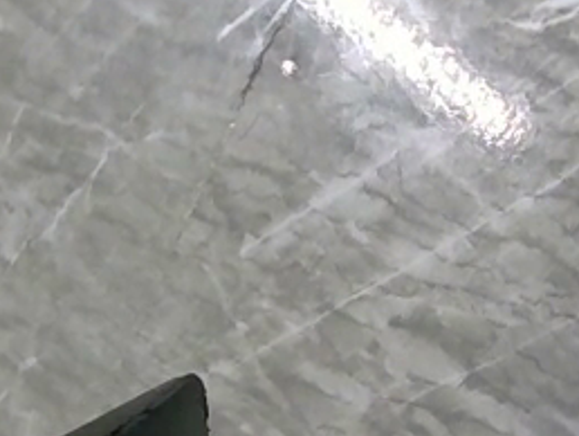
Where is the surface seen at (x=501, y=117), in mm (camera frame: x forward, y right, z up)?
(222, 54, 26)

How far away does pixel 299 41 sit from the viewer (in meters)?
0.247

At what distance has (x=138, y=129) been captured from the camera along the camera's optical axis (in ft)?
0.935

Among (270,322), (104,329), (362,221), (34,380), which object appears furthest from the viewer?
(34,380)

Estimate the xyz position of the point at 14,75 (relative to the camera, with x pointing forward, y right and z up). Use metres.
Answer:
(0.304, -0.085, 0.044)

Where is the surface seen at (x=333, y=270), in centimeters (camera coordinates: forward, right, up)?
(26.2, 1.3, -1.6)

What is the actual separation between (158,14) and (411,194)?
0.297 feet

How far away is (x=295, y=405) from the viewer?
0.284 m

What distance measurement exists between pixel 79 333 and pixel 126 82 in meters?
0.095

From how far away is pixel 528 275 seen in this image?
0.754 feet

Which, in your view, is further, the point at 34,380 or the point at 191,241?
the point at 34,380

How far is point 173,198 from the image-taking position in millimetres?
285

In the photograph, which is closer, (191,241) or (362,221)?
(362,221)

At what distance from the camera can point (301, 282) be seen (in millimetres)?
269

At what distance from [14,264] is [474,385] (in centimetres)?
17.2

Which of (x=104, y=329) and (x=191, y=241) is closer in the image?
(x=191, y=241)

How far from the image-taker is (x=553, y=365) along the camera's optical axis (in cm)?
23.3

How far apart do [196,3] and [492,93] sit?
90 millimetres

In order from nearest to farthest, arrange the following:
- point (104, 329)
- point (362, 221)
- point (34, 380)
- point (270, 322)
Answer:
point (362, 221) < point (270, 322) < point (104, 329) < point (34, 380)

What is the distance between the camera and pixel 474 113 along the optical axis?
0.226 m

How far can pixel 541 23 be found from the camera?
21.1 centimetres

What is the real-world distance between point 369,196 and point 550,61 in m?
0.064

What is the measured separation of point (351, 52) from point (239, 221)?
0.065m
